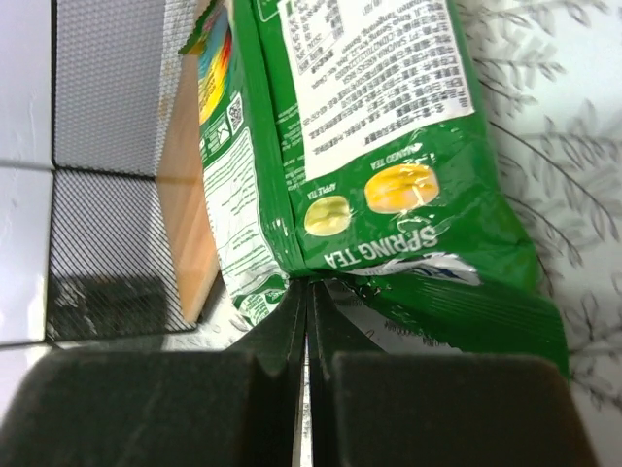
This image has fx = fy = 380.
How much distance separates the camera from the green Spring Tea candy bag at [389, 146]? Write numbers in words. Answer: Four inches
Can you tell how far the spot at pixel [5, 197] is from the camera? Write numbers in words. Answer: Fifteen inches
